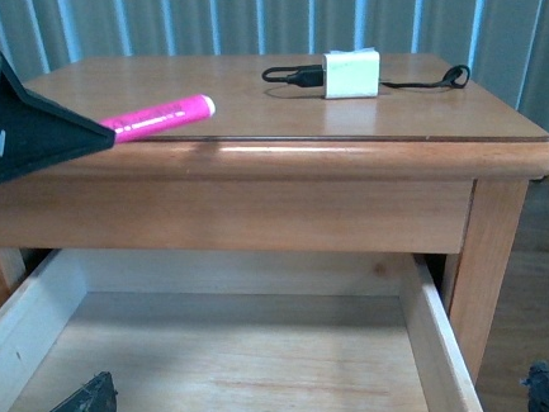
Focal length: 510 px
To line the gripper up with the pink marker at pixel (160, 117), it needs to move 0.075 metres left.
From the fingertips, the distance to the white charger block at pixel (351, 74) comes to 0.396 metres.
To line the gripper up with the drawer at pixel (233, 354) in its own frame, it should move 0.044 metres left and 0.225 metres down.
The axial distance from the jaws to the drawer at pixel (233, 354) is 0.284 metres.
